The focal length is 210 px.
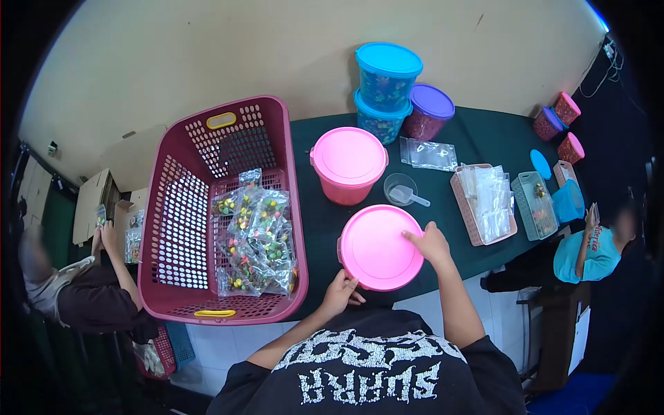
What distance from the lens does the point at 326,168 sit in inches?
23.01

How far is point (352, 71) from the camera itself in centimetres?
72.3

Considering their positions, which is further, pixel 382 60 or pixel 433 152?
pixel 433 152

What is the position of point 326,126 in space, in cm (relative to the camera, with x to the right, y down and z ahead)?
(-3.8, -35.4, 83.9)

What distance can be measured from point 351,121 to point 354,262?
0.68 m

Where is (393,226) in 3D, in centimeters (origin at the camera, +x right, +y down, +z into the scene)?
(14.0, 3.8, 50.2)

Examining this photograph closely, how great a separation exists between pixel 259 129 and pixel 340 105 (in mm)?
382

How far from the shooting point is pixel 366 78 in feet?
1.87

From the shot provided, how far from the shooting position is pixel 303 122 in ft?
2.59

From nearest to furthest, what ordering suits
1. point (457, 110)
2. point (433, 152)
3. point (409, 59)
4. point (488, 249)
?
point (409, 59), point (488, 249), point (433, 152), point (457, 110)

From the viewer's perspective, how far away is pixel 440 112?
2.281 feet

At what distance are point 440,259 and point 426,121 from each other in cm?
59.6

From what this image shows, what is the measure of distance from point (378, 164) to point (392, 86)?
25.8cm

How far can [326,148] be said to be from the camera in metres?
0.60

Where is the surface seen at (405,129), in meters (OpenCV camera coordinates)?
(0.297, -0.345, 0.823)

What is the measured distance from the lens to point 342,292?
451 millimetres

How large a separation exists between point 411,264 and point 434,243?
0.270ft

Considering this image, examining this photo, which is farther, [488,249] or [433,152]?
[433,152]

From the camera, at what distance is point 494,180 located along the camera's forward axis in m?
0.67

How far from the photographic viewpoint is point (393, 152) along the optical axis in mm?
831

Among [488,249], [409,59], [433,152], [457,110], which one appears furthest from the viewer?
[457,110]

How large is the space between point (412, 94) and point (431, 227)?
573mm

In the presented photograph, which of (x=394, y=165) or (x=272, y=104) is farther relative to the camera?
(x=394, y=165)
